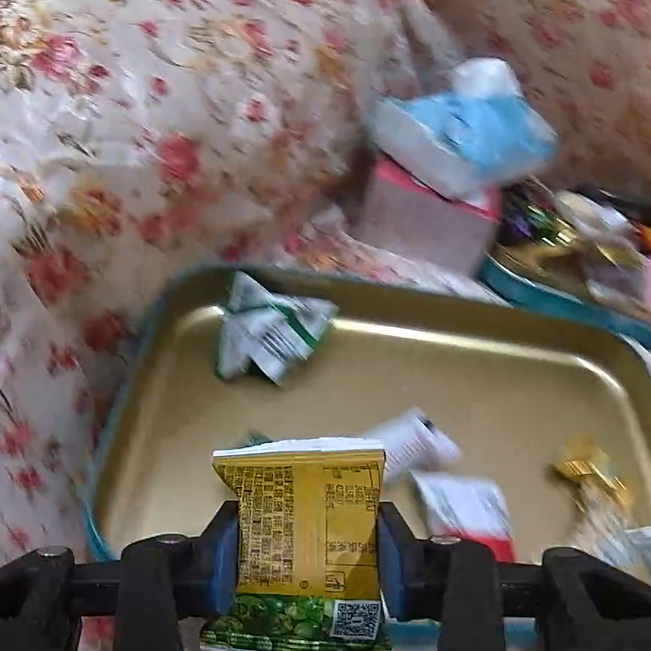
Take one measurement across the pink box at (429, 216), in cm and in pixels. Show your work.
Physical span ~ 10.1 cm
Edges: (363, 195), (493, 237)
Apparent span = sqrt((493 - 363)**2 + (237 - 195)**2) = 137 px
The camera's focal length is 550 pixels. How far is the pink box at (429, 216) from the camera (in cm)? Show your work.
Distance from the camera = focal length * physical span / apparent span = 550 * 10.1 / 137 = 40.5 cm
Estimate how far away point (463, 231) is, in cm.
38.1
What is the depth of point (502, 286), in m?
0.389
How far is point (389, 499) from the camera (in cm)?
26.1
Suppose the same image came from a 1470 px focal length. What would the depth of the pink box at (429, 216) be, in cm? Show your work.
Distance from the camera = focal length * physical span / apparent span = 1470 * 10.1 / 137 = 108.4 cm
